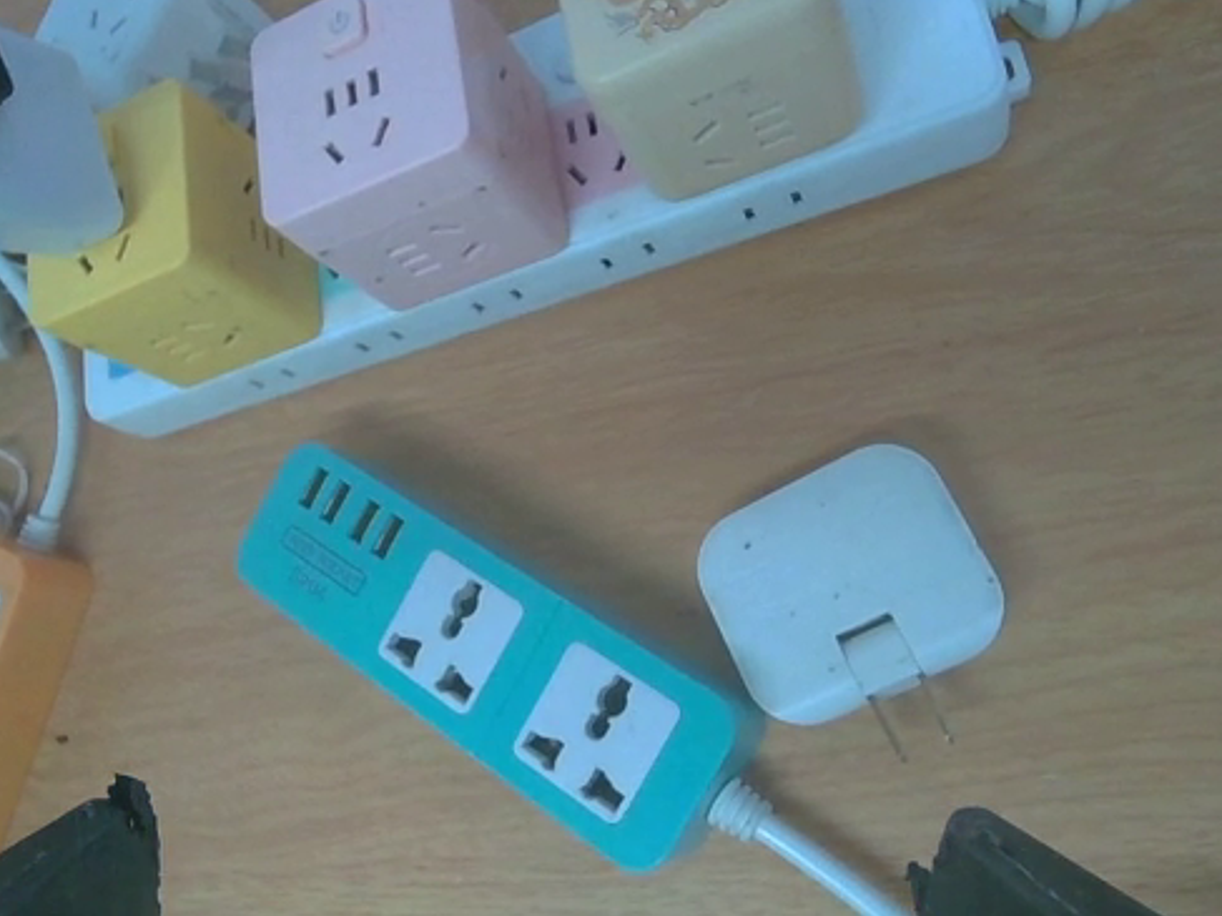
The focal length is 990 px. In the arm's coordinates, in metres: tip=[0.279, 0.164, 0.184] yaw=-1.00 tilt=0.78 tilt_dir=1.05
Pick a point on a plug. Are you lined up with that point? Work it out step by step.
Plug: at (407, 166)
Spot straight below the gripper: (825, 786)
Offset right in the picture ≈ -0.070 m
Offset up in the picture ≈ 0.139 m
Picture right, in the arm's axes = (cos(yaw), sin(yaw)) = (cos(-1.00), sin(-1.00)) = (0.540, -0.841)
Picture up, in the arm's axes = (-sin(yaw), cos(yaw)) = (0.841, 0.540)
Move = offset right × picture right + offset up × picture up = -0.070 × (0.540, -0.841) + 0.139 × (0.841, 0.540) = (0.079, 0.134) m
New position = tip + move = (0.279, 0.164) + (0.079, 0.134) = (0.358, 0.298) m
Length of the move = √(0.079² + 0.134²) = 0.156 m
Lined up (within 0.02 m)? 0.156 ≥ 0.02, so no
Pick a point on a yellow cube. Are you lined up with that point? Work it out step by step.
Yellow cube: at (196, 292)
Spot straight below the gripper: (825, 786)
Offset right in the picture ≈ -0.145 m
Offset up in the picture ≈ 0.128 m
Picture right, in the arm's axes = (cos(yaw), sin(yaw)) = (cos(-1.00), sin(-1.00)) = (0.540, -0.841)
Picture up, in the arm's axes = (-sin(yaw), cos(yaw)) = (0.841, 0.540)
Move = offset right × picture right + offset up × picture up = -0.145 × (0.540, -0.841) + 0.128 × (0.841, 0.540) = (0.029, 0.191) m
New position = tip + move = (0.279, 0.164) + (0.029, 0.191) = (0.308, 0.355) m
Length of the move = √(0.029² + 0.191²) = 0.193 m
Lined up (within 0.02 m)? 0.193 ≥ 0.02, so no
